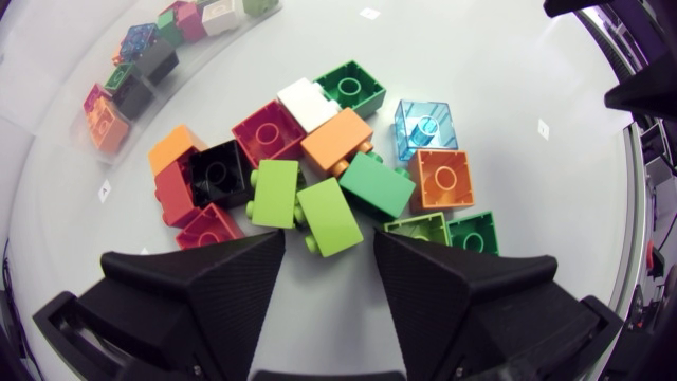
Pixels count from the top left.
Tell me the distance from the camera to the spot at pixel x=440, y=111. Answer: 5.1 in.
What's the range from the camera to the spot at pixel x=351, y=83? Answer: 5.4 in.
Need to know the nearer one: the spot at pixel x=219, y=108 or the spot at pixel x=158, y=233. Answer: The spot at pixel x=158, y=233.
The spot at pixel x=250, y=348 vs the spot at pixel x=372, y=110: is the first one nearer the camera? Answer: Yes.
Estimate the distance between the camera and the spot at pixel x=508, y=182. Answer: 5.3 in.
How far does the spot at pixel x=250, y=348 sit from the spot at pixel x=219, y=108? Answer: 6.1 in.
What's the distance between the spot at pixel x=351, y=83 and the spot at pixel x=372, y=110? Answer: 0.9 in.
